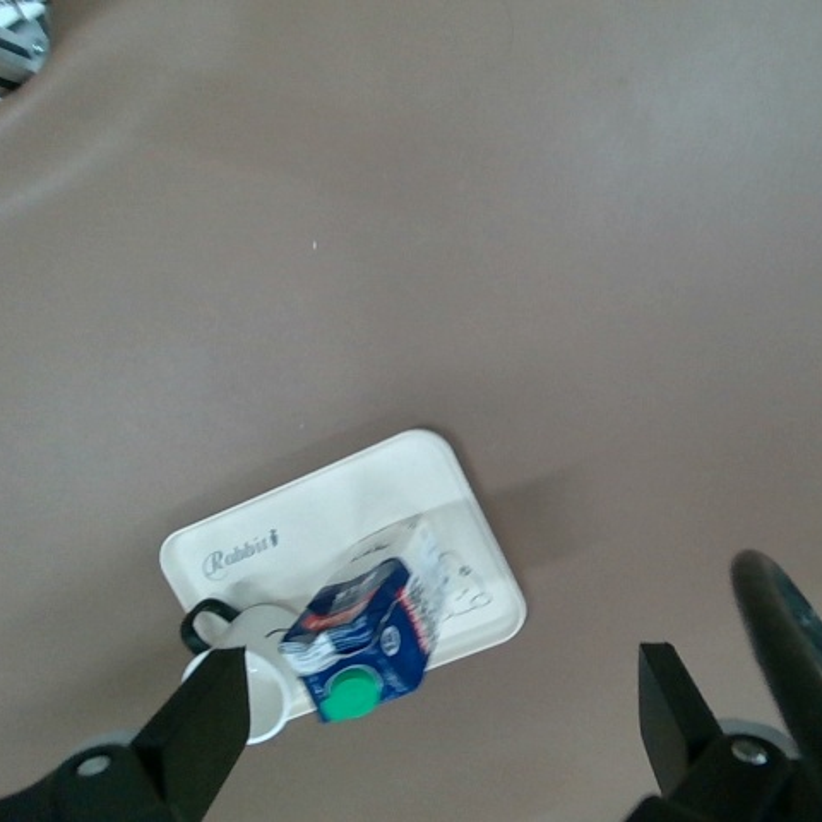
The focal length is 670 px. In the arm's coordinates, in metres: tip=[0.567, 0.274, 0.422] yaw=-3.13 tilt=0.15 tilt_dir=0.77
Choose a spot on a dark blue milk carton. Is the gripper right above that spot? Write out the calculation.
Dark blue milk carton: at (358, 646)
Spot straight below the gripper: (523, 374)
Offset right in the image ≈ -0.093 m
Offset up in the image ≈ -0.137 m
Image right, in the arm's axes = (cos(yaw), sin(yaw)) = (cos(-3.13), sin(-3.13)) = (-1.000, -0.012)
Image up, in the arm's axes = (-sin(yaw), cos(yaw)) = (0.012, -1.000)
Move = offset right × image right + offset up × image up = -0.093 × (-1.000, -0.012) + (-0.137) × (0.012, -1.000) = (0.091, 0.138) m
Target = tip + move = (0.567, 0.274) + (0.091, 0.138) = (0.658, 0.412) m
Length of the move = √(0.091² + 0.138²) = 0.165 m
Lined up (within 0.02 m)? 0.165 ≥ 0.02, so no
